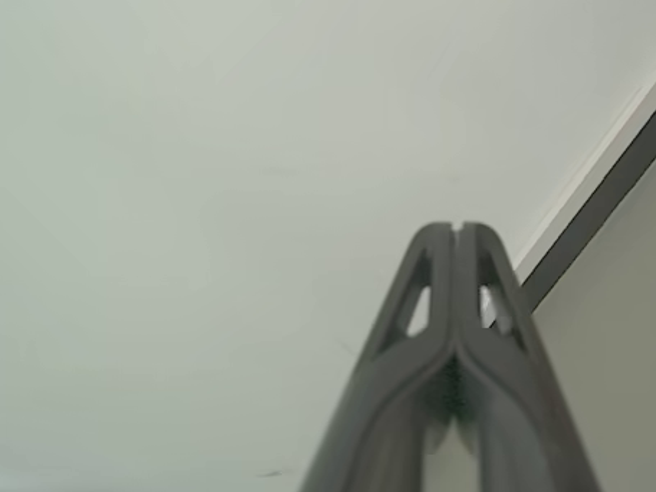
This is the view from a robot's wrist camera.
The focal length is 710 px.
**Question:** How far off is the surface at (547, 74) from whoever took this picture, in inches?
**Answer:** 28

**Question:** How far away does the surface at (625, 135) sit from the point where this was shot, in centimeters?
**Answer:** 73

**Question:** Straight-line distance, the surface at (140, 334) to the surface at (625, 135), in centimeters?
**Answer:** 62

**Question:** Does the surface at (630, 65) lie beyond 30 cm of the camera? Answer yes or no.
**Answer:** yes

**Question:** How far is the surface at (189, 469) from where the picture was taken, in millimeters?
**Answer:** 1075

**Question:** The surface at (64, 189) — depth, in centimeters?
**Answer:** 80

